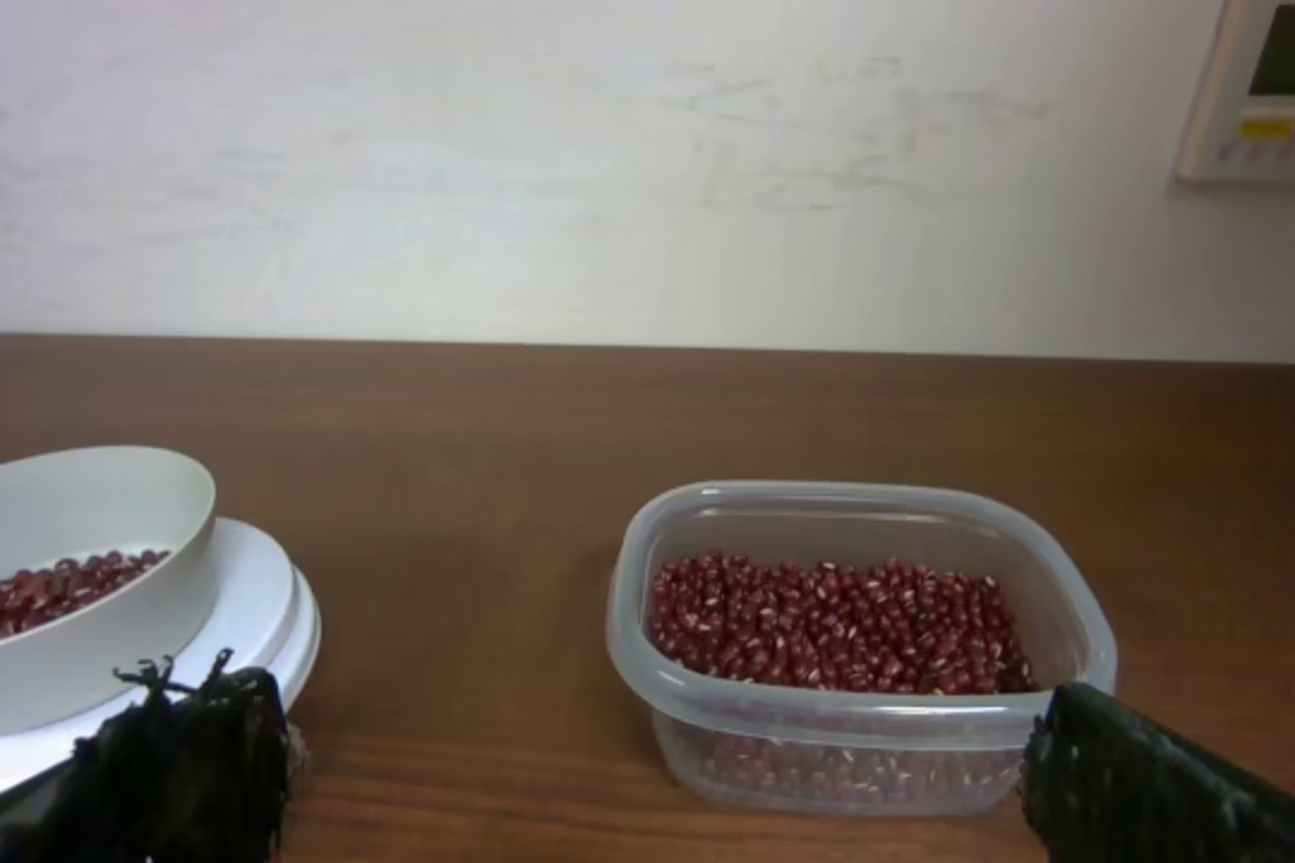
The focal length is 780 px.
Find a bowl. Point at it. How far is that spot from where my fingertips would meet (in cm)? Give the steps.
Where the fingertips would meet: at (668, 715), depth ≈ 9.5 cm
Bowl: at (806, 751), depth ≈ 23.7 cm
Forward = object depth − fingertip depth = 23.7 − 9.5 = 14.2 cm
Right of the fingertips ≈ 4.2 cm
Down from the fingertips ≈ 6.3 cm
Straight-line distance = √(forward² + right² + down²) = √(14.2² + 4.2² + 6.3²) = 16.1 cm
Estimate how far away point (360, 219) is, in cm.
59.4
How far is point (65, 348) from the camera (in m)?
0.622
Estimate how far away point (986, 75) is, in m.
0.524
